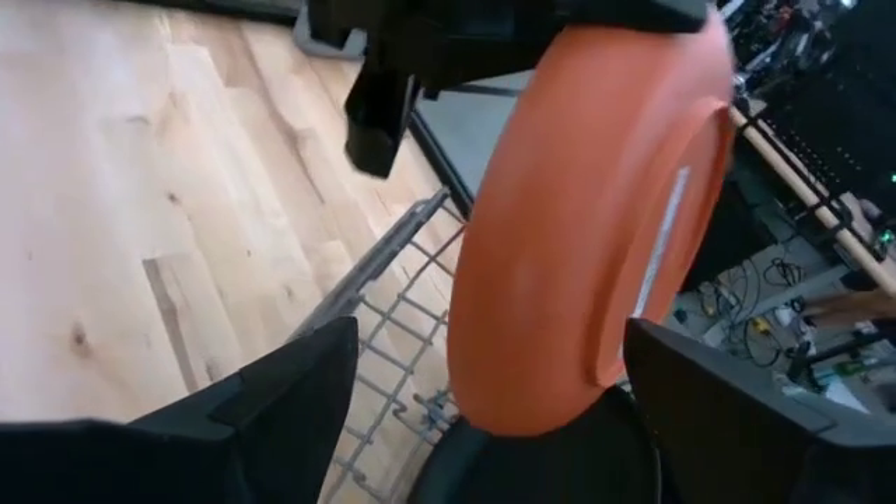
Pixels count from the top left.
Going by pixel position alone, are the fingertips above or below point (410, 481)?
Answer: The fingertips appear above point (410, 481) in the photo.
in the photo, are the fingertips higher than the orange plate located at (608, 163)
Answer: No.
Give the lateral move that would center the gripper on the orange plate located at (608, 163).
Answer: 3.2 cm to the right or so.
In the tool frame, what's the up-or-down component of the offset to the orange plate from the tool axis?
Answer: That's 3.6 cm up, gripper frame.
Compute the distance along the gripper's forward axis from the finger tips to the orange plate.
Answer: 2.8 cm in the pointing direction.
